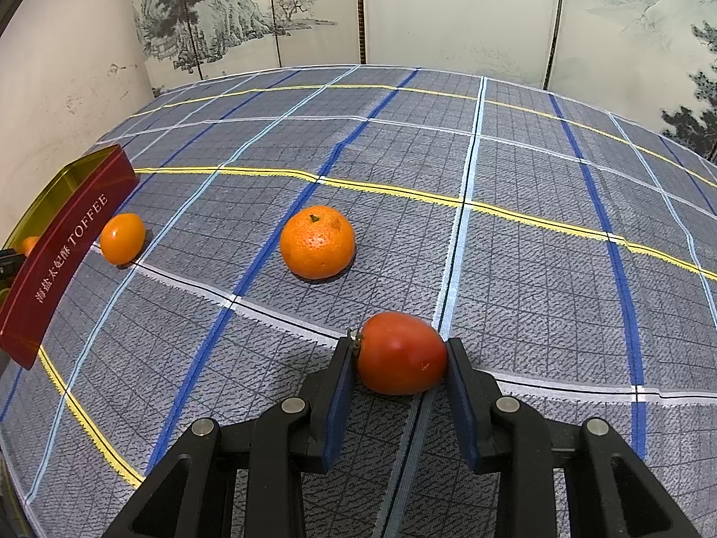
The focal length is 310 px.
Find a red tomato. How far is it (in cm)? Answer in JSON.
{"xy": [401, 352], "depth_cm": 10.0}
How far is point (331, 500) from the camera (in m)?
0.09
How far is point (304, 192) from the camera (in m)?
0.20
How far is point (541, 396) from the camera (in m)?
0.11
